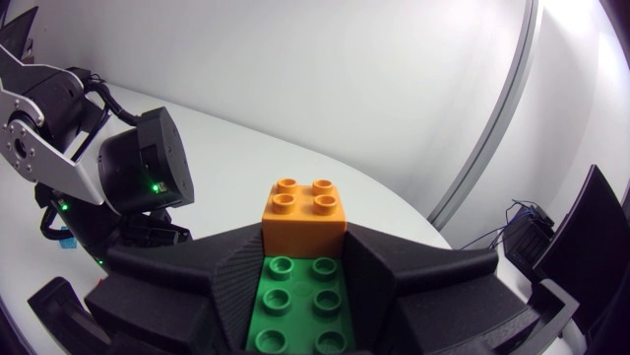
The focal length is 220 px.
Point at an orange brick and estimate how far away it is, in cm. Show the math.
Location: (302, 216)
Endpoints: (263, 216), (346, 221)
Apparent size = √((346 − 263)² + (221 − 216)²) = 83 px
Physical size ≈ 3.2 cm
Distance from the camera = focal length × physical size / apparent size = 220 × 3.2 / 83 = 8.5 cm
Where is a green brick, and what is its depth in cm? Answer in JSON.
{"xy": [300, 324], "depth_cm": 6.3}
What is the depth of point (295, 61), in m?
0.677
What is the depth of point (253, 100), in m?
0.748
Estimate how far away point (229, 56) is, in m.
0.677
